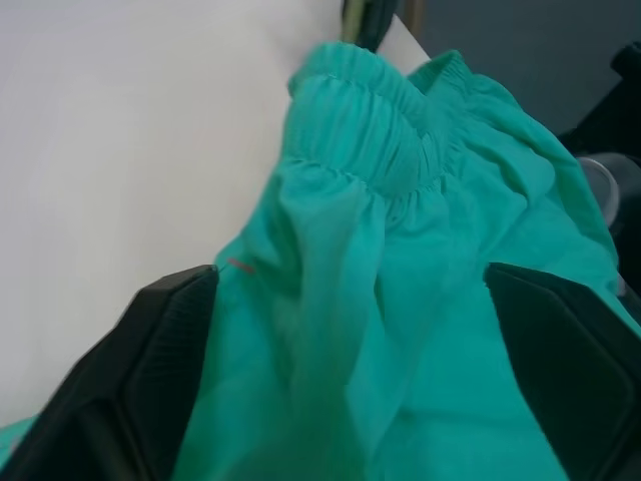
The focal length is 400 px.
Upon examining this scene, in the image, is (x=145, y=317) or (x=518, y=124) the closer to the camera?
(x=145, y=317)

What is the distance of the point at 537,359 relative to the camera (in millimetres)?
81

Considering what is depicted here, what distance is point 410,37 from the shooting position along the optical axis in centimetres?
31.7

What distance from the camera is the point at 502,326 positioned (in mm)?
96

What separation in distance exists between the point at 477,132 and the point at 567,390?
165mm

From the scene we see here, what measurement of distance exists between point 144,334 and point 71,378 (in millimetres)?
12

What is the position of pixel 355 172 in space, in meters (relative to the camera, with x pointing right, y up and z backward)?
(0.008, 0.019, -0.110)

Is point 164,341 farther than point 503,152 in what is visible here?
No

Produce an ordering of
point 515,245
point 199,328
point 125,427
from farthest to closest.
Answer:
point 515,245
point 199,328
point 125,427

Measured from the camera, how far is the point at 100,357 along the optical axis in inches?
2.46

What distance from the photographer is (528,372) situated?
3.32 inches

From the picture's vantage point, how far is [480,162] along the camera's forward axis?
0.195 m

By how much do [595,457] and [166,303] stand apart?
0.079 meters

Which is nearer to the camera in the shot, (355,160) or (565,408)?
(565,408)

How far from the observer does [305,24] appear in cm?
34.7

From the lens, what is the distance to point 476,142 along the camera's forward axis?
0.201m

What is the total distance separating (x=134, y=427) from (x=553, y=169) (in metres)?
0.218

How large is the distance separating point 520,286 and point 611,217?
12.86 inches

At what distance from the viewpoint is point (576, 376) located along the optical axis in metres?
0.070

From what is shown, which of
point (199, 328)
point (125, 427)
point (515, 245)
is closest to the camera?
point (125, 427)

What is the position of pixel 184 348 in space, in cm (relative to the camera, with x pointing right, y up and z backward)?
(-2.8, -2.1, -7.8)

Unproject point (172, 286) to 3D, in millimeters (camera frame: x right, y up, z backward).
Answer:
(-31, -9, -80)
